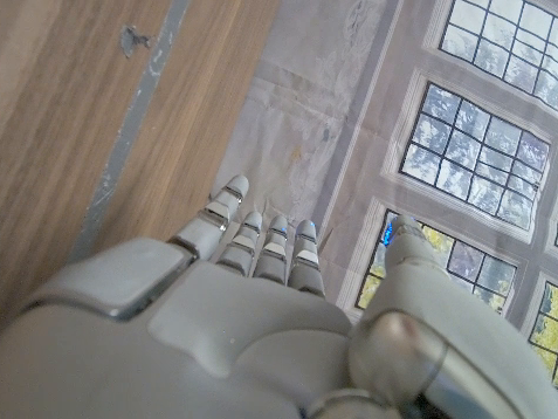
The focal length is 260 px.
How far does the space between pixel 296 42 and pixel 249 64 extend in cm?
11.9

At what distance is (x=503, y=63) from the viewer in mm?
487

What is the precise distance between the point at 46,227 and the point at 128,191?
0.067 meters

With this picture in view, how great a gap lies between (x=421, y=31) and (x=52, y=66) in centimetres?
57.0

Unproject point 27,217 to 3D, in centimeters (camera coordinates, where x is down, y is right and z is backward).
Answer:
(0.4, -11.9, -12.7)

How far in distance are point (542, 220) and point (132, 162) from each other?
2.189 feet

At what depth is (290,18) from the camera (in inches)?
19.04

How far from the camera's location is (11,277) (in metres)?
0.129

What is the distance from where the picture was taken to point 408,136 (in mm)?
457

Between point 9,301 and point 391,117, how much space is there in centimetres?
50.5

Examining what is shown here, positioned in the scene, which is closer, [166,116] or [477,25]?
[166,116]

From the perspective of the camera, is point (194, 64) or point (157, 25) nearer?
point (157, 25)

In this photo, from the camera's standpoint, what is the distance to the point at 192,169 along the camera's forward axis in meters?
0.319

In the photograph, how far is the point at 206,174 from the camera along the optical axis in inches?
15.06

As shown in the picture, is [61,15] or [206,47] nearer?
[61,15]

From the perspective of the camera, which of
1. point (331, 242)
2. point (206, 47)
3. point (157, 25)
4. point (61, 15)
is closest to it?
point (61, 15)

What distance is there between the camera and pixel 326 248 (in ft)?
1.414

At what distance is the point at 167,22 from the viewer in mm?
185

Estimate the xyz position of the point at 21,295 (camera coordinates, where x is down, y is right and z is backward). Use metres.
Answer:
(0.042, -0.134, -0.138)

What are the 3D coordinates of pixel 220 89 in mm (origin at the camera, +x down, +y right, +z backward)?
(-137, -72, -328)

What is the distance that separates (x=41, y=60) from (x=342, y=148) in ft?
1.312

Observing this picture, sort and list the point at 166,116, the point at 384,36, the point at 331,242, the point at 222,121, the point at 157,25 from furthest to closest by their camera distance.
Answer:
the point at 384,36 → the point at 331,242 → the point at 222,121 → the point at 166,116 → the point at 157,25

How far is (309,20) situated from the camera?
483mm
